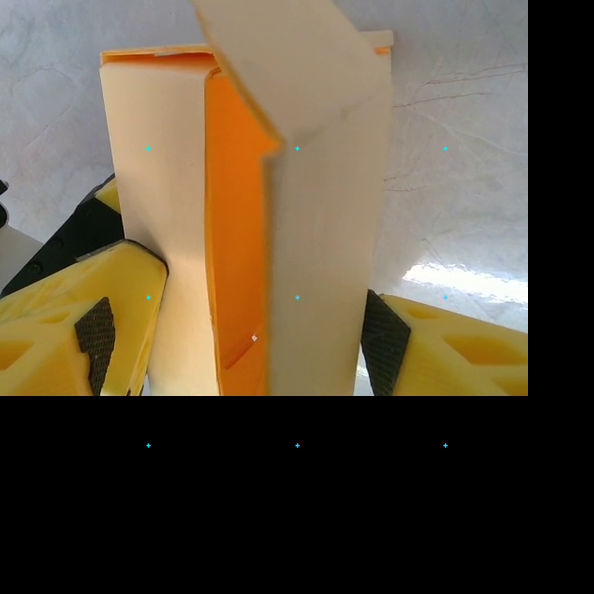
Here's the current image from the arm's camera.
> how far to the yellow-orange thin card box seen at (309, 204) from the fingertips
4 centimeters.
